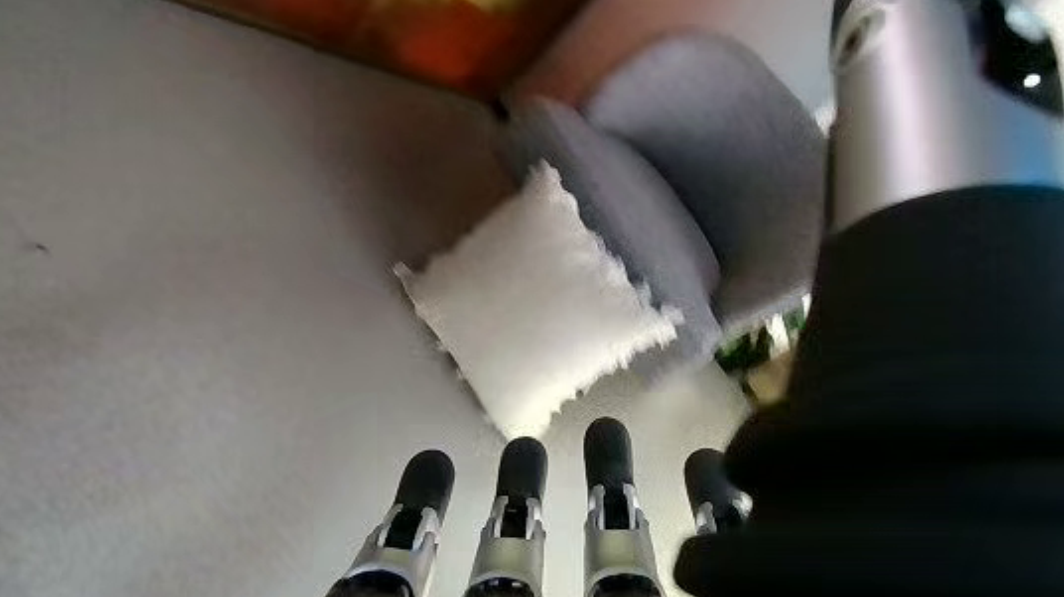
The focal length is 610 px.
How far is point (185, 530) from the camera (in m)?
0.725
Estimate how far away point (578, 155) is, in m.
1.258
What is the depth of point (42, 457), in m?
0.660
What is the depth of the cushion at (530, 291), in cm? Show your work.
Actual size ≈ 38.0 cm
Edge pixels: (480, 224), (595, 379)
Size in pixels = sqrt((595 - 480)^2 + (379 - 224)^2) = 193 px
Distance = focal length * actual size / size in pixels = 610 * 38.0 / 193 = 120.1 cm
